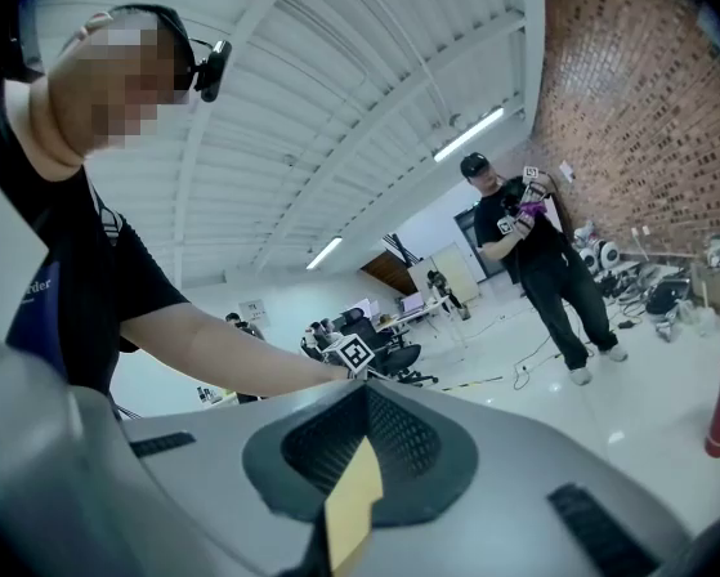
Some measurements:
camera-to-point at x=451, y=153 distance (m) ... 2.86
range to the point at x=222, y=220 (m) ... 2.33
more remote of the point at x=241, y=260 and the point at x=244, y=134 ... point at x=241, y=260
